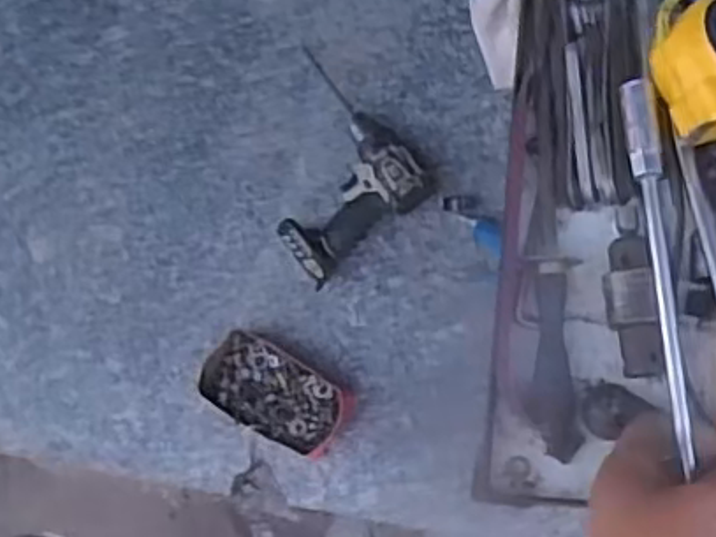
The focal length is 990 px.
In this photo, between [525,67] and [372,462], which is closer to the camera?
[525,67]

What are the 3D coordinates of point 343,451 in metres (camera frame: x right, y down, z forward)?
(-0.017, 0.228, 1.230)

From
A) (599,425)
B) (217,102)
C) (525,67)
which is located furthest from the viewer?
(217,102)

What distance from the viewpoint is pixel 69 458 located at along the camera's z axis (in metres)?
1.348

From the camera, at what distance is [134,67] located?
1387 mm

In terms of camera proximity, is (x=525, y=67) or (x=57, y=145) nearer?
(x=525, y=67)

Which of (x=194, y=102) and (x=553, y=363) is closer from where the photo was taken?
(x=553, y=363)

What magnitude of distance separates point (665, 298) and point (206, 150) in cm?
97.1

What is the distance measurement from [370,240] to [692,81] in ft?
2.670

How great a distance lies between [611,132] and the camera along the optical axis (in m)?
0.499

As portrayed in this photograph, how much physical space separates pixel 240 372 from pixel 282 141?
0.308m

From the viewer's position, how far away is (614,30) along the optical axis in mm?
503

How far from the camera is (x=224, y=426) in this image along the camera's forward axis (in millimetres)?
1266

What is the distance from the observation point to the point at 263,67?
1340mm

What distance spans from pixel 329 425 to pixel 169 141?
0.442 meters

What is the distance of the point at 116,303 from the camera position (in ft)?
4.437

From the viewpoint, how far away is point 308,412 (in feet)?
4.019

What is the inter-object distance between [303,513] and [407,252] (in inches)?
14.35

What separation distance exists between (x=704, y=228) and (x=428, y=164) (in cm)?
80.3

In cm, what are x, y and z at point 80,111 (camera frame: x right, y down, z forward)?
(-37.2, -21.0, 139.7)

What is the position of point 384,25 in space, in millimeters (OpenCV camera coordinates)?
(36, -314, 1298)

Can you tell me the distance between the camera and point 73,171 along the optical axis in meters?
1.384

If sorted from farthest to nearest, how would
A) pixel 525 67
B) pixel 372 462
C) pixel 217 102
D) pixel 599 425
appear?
pixel 217 102
pixel 372 462
pixel 525 67
pixel 599 425
